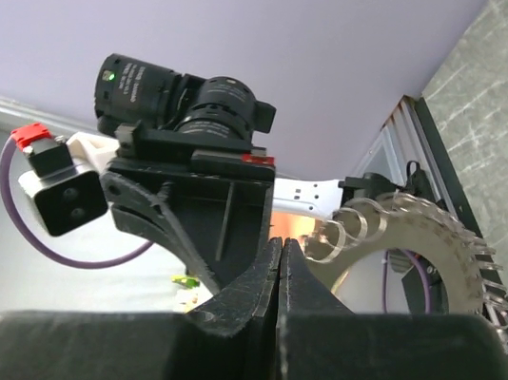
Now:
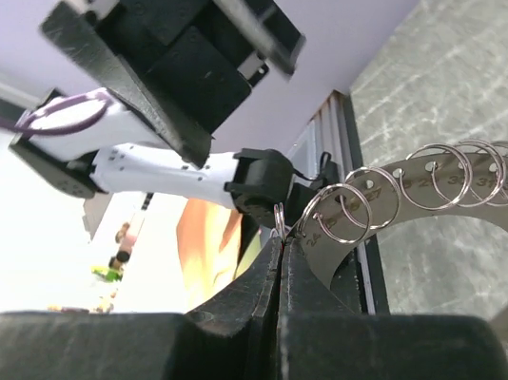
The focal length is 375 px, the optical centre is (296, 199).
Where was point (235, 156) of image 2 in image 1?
[339, 185]
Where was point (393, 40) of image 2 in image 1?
[464, 43]
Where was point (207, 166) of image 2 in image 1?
[316, 196]
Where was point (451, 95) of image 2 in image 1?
out of view
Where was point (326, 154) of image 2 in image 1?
[413, 163]
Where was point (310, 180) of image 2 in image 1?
[399, 188]
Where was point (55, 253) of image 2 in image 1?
[138, 267]
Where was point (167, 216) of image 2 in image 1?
hidden
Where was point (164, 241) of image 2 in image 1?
hidden
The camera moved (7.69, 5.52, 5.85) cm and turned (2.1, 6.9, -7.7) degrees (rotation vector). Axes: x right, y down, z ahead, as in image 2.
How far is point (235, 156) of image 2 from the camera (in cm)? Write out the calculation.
Same point in image 1: (339, 185)
Lens distortion: small
Without the rotation = (339, 185) rotated by (-2.1, -6.9, 7.7) degrees = (294, 202)
Shift in x = 294 - 235 = 59 px
Pixels from centre = 294 - 296 = -2 px
Depth = (focal length * move right - pixels from centre * move ahead) / shift = (375 * 7.69 - (-2) * 5.85) / 59 = (2883.75 - (-11.7)) / 59 = 2895.45 / 59 = 49.1 cm
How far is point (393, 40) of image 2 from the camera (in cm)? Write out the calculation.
Same point in image 1: (464, 43)
Lens distortion: small
Without the rotation = (464, 43) rotated by (-2.1, -6.9, 7.7) degrees = (428, 85)
Shift in y = 85 - 40 = 45 px
Pixels from centre = 85 - 199 = -114 px
Depth = (focal length * move down - pixels from centre * move ahead) / shift = (375 * 5.52 - (-114) * 5.85) / 45 = (2070 - (-666.9)) / 45 = 2736.9 / 45 = 60.8 cm
